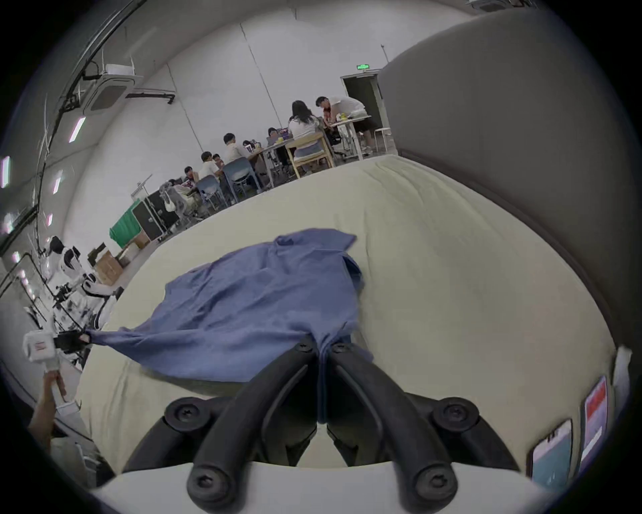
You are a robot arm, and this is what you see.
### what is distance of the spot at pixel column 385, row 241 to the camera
39.5 cm

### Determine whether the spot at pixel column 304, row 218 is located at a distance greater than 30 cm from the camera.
yes

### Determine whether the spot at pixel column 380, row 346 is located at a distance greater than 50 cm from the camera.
no

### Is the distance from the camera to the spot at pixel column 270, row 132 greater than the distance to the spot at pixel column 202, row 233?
yes

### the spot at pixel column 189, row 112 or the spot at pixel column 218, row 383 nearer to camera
the spot at pixel column 218, row 383

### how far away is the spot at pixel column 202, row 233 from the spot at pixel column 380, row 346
107.5 cm

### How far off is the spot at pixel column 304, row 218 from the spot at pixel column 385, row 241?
30.1 cm

